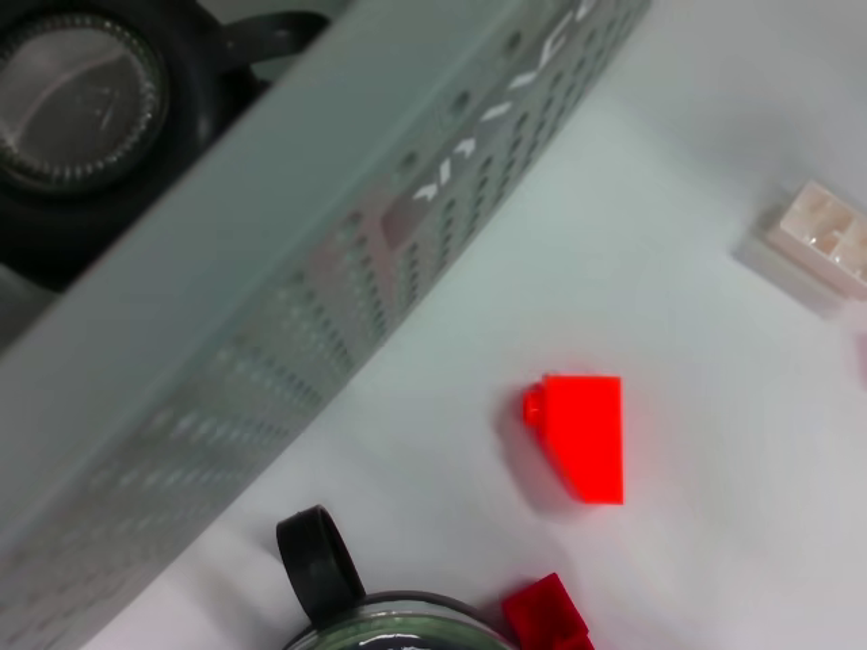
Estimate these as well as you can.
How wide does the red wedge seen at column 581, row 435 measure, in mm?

The width across the red wedge seen at column 581, row 435 works out to 22 millimeters.

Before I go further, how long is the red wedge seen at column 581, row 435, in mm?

The real-world length of the red wedge seen at column 581, row 435 comes to approximately 32 millimeters.

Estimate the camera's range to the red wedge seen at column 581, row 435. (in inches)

Seen from the camera, the red wedge seen at column 581, row 435 lies at a depth of 8.0 inches.

